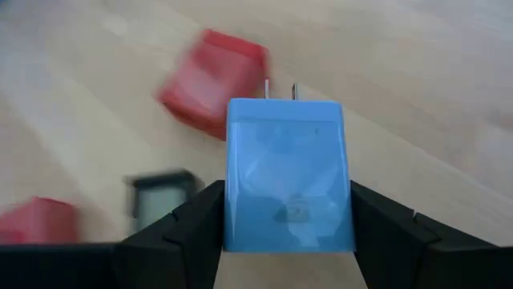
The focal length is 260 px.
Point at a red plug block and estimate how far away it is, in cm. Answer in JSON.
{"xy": [221, 73], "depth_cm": 14.5}
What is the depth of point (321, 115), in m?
0.096
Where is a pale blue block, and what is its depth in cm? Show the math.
Pixel: (287, 193)
Endpoints: (289, 100), (289, 251)
Apparent size = 251 - 100 = 151 px
Real size: about 5.2 cm
Distance = focal length * real size / apparent size = 260 * 5.2 / 151 = 9.0 cm
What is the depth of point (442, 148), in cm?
13.7
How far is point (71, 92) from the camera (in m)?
0.194
